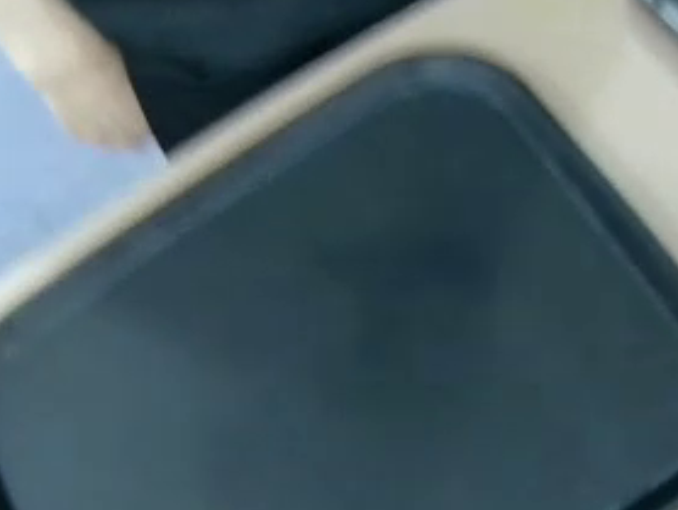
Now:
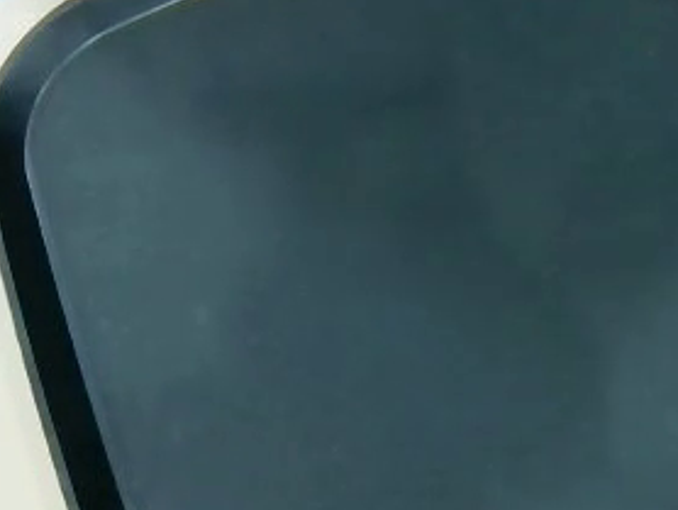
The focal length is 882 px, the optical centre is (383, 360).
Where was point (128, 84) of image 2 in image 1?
[47, 372]
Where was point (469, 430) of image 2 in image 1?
out of view
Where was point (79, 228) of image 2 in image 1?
[31, 477]
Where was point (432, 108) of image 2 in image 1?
[243, 356]
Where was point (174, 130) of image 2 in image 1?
[81, 401]
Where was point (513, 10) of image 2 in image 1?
[291, 270]
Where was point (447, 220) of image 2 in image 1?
[261, 435]
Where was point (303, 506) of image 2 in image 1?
out of view
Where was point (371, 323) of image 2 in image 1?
out of view
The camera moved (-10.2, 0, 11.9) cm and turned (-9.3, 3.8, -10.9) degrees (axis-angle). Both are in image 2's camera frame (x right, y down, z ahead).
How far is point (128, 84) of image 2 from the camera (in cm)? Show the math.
Match in image 1: (47, 372)
Lens distortion: too large to triangulate
Depth by eye ≈ 29.8 cm
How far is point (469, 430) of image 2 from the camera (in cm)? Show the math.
Match in image 1: out of view, so can't triangulate
Depth by eye ≈ 26.6 cm
